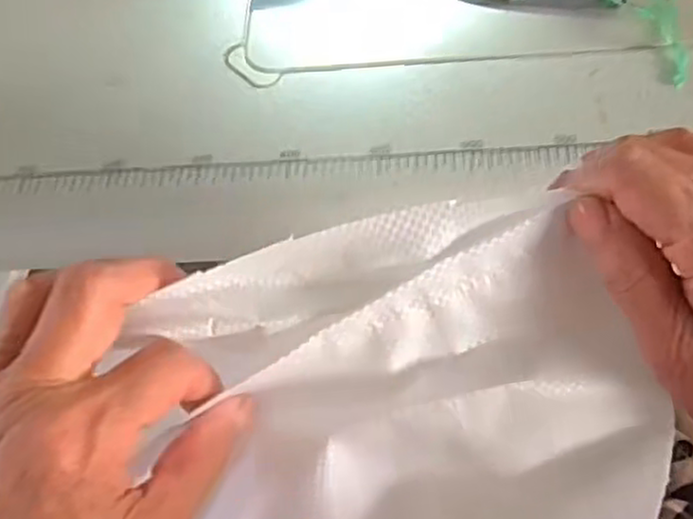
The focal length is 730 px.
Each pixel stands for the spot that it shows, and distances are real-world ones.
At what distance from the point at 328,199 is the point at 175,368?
0.566ft

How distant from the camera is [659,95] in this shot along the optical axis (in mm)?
377

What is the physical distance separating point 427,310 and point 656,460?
0.094 m

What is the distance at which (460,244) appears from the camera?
0.226 meters

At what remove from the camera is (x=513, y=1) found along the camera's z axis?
16.65 inches

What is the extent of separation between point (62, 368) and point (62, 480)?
33mm

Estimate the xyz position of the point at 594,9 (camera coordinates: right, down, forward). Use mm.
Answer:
(144, -145, 405)

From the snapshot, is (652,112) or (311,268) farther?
(652,112)

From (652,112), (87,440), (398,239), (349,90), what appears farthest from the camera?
(349,90)

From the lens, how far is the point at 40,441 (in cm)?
20.5

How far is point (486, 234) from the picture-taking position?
224 mm

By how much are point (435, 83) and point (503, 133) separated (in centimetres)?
5.1

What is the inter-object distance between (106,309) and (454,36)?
277 millimetres

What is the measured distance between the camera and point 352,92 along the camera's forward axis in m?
0.412

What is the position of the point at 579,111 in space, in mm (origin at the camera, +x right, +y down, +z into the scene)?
(128, -82, 385)

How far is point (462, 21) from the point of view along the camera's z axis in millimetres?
424

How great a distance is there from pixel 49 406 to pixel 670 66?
0.342m

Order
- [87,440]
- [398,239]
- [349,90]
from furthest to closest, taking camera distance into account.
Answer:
[349,90], [398,239], [87,440]

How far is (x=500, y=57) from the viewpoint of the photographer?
0.408 m

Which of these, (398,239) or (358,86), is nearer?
(398,239)

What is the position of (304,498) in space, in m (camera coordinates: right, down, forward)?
(-0.014, 0.081, 0.253)

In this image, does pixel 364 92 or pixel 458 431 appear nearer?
pixel 458 431

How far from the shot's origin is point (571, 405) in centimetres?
23.8
